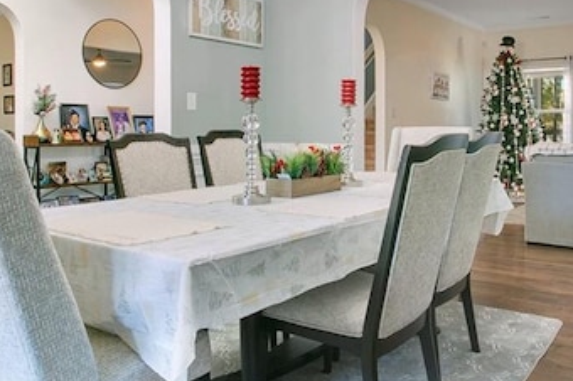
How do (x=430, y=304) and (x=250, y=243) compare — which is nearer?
(x=250, y=243)

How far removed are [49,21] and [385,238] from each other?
5001 mm

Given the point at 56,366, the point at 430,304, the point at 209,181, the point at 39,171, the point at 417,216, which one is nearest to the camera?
the point at 56,366

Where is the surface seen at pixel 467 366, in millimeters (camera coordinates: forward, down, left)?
(2369, 719, -748)

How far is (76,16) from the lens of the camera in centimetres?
569

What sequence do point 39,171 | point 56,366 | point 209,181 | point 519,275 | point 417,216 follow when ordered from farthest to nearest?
point 39,171, point 519,275, point 209,181, point 417,216, point 56,366

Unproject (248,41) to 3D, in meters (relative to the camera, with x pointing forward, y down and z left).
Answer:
(4.30, -1.16, 0.29)

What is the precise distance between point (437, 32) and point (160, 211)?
6.35 m

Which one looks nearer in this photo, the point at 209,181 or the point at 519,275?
the point at 209,181

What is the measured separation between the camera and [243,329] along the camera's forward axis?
6.06 ft

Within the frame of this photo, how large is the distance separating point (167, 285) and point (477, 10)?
7.25 meters

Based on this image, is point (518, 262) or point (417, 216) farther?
point (518, 262)

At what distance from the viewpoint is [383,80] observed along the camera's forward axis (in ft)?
20.8

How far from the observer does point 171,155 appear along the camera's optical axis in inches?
110

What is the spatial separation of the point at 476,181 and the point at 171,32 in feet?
8.07

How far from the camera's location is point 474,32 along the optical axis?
8.46m

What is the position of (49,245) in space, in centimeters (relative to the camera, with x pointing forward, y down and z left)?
(115, 11, 47)

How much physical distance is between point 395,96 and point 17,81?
13.1ft

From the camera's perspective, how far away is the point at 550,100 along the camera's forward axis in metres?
8.46

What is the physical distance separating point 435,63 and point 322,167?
5.51m

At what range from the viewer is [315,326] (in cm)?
175

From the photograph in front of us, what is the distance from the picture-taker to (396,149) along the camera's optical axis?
3538mm

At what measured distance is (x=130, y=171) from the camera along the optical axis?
2.59 m
